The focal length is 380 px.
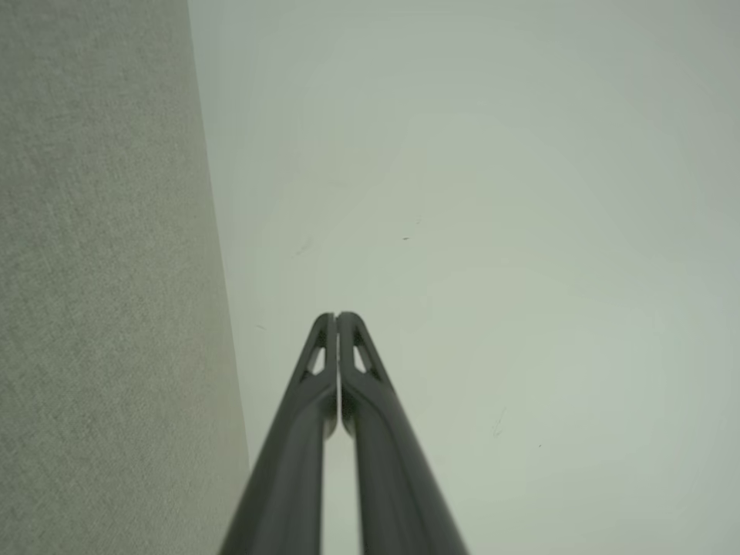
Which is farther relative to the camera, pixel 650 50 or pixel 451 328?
pixel 451 328

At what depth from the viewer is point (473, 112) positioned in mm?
475

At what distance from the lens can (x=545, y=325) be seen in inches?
23.29

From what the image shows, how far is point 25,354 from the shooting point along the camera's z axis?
0.418ft

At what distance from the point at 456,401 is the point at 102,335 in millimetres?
591

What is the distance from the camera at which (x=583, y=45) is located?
443 millimetres

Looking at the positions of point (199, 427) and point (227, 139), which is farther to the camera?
point (227, 139)

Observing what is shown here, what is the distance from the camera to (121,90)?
0.580 ft

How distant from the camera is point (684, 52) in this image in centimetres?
45.2

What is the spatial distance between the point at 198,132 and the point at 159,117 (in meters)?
0.072

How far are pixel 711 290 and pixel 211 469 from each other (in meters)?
0.695

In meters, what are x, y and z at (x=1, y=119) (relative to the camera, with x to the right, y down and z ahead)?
(-0.125, -0.054, 0.110)

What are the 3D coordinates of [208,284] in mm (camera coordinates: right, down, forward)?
(-139, 6, 314)

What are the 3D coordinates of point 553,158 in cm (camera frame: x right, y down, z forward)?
(22.8, -15.0, 49.4)

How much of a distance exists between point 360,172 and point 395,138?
6.4cm

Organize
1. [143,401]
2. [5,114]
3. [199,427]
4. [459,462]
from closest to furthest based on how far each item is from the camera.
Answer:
[5,114], [143,401], [199,427], [459,462]

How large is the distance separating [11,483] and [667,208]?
679mm

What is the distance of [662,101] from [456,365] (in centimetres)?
44.3

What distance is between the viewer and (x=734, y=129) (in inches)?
19.29

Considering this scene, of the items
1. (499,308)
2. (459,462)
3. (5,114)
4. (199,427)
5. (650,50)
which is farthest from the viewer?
(459,462)

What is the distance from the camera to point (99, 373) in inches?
6.68

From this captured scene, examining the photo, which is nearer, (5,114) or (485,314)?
(5,114)

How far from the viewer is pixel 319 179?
525 millimetres
